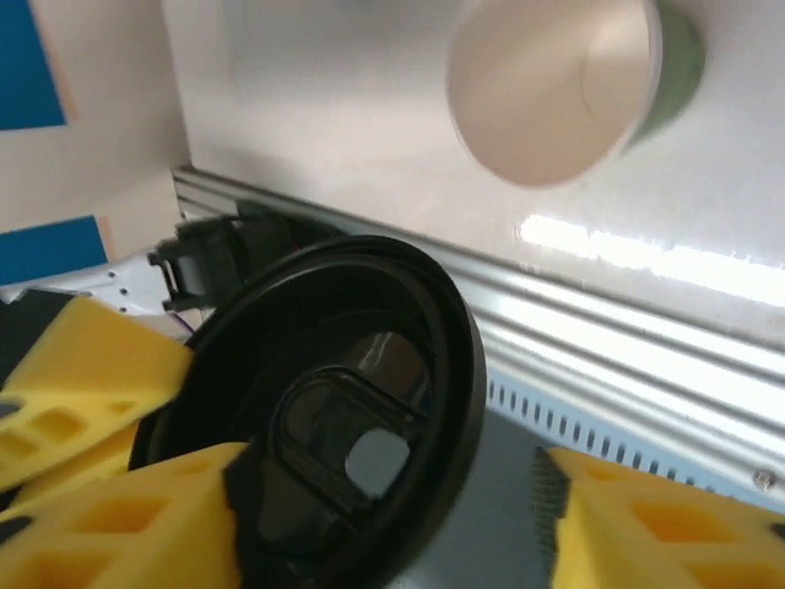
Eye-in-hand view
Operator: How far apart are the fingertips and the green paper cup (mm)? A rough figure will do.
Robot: Roughly 243mm.
